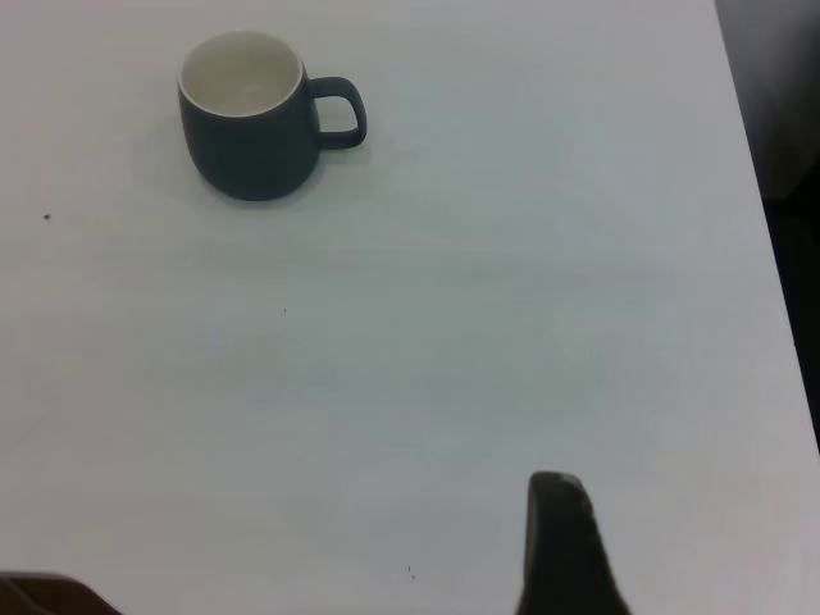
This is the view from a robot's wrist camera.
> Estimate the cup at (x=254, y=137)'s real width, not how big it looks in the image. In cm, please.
Probably around 9.8 cm.
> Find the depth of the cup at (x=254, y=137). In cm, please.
Roughly 50.4 cm from the viewpoint.
